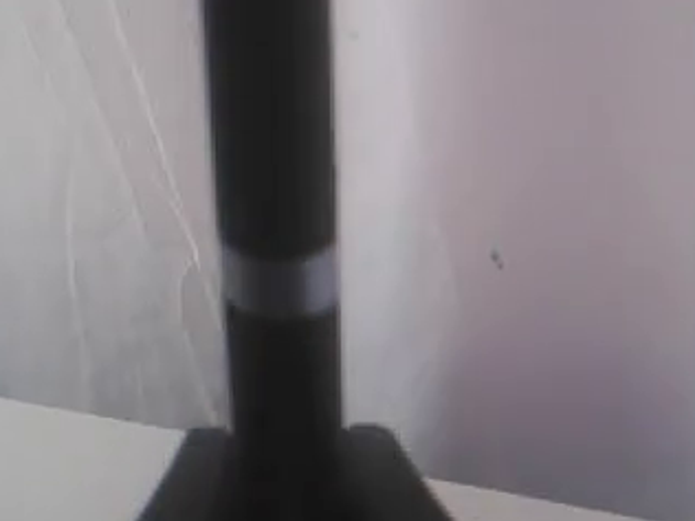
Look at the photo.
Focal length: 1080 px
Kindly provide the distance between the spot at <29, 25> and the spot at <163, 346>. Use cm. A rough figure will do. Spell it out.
Twenty-seven centimetres
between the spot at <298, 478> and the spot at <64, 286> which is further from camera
The spot at <64, 286>
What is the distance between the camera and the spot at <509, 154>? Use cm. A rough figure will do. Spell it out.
Sixty centimetres
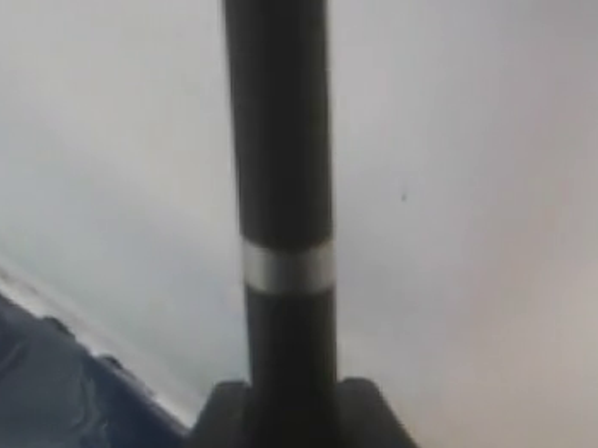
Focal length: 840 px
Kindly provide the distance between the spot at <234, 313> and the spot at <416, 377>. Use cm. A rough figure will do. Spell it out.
Three centimetres
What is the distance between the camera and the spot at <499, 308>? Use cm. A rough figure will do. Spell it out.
Thirteen centimetres
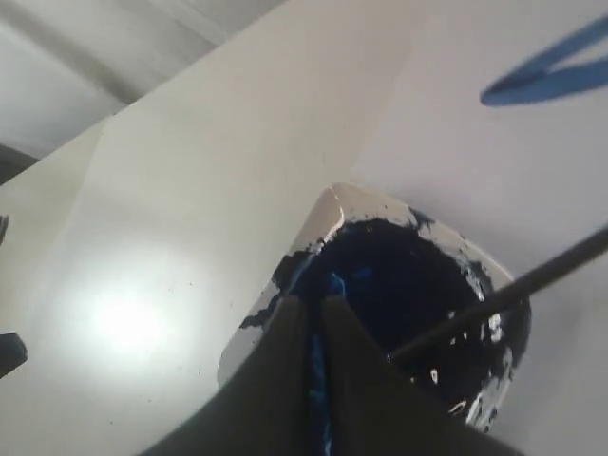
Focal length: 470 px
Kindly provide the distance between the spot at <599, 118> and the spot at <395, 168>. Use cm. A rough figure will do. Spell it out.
Sixteen centimetres
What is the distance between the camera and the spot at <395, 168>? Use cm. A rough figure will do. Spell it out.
Forty-three centimetres
